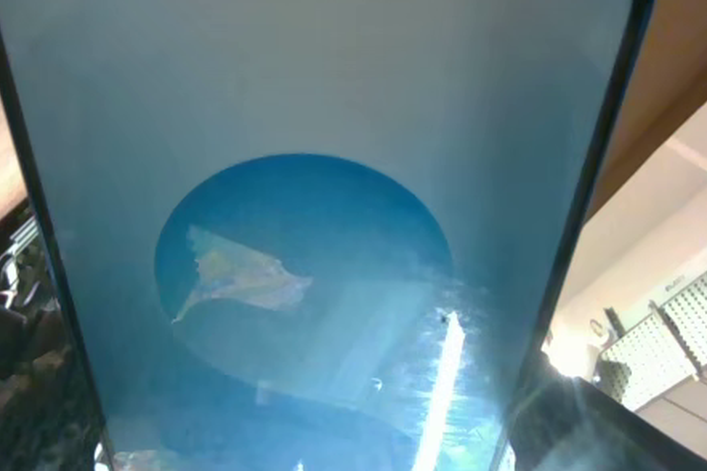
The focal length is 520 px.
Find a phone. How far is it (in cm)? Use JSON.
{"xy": [311, 84], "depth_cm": 6.5}
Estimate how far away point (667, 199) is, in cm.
270.9
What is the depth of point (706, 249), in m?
2.333
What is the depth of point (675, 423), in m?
2.241
